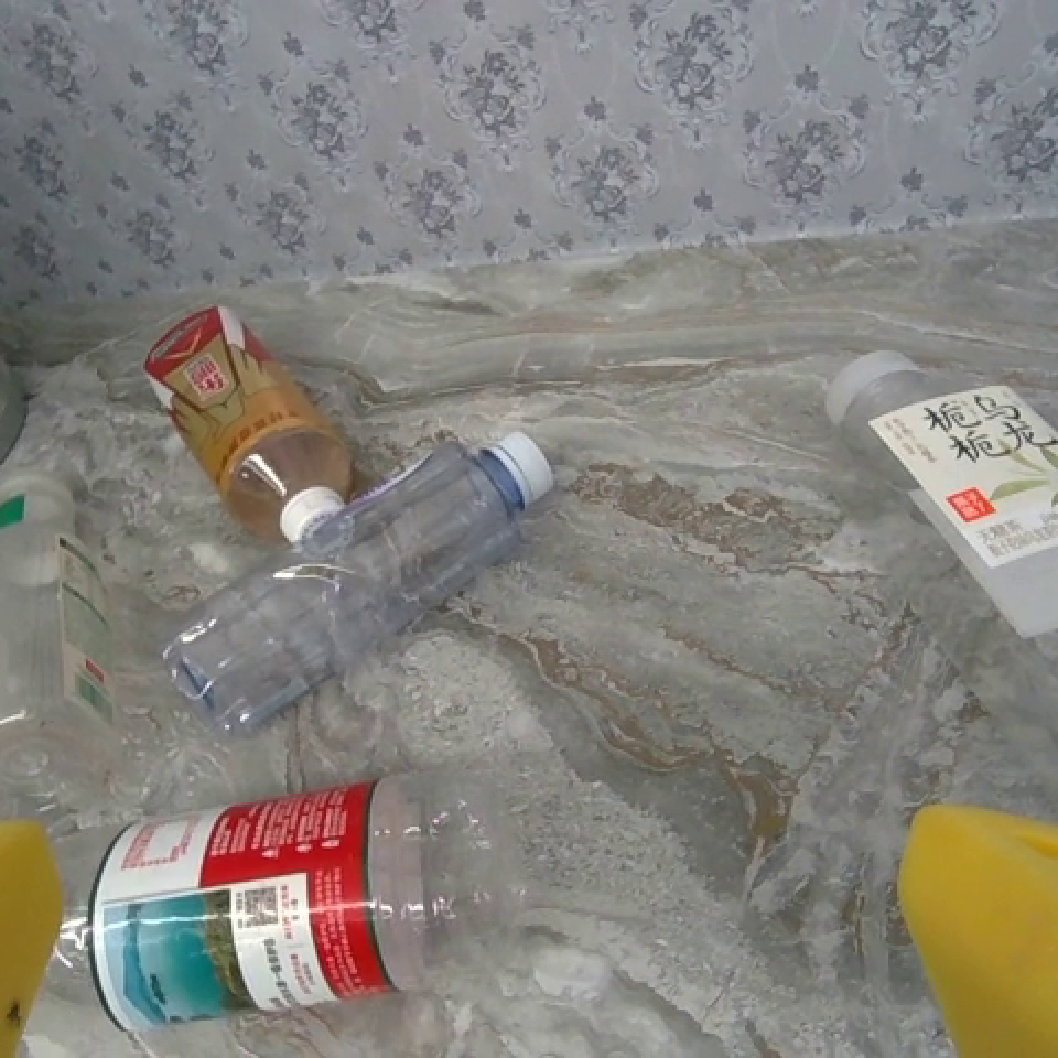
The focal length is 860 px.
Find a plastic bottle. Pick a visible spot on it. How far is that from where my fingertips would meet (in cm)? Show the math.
Where the fingertips would meet: pixel (480, 855), depth ≈ 9.3 cm
Plastic bottle: pixel (351, 891), depth ≈ 24.9 cm
Ahead = object depth − fingertip depth = 24.9 − 9.3 = 15.6 cm
Right of the fingertips ≈ -3.6 cm
Down from the fingertips ≈ 7.0 cm
Straight-line distance = √(ahead² + right² + down²) = √(15.6² + (-3.6)² + 7.0²) = 17.5 cm
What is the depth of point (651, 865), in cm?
29.0
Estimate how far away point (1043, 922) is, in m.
0.072
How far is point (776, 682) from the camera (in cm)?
32.3
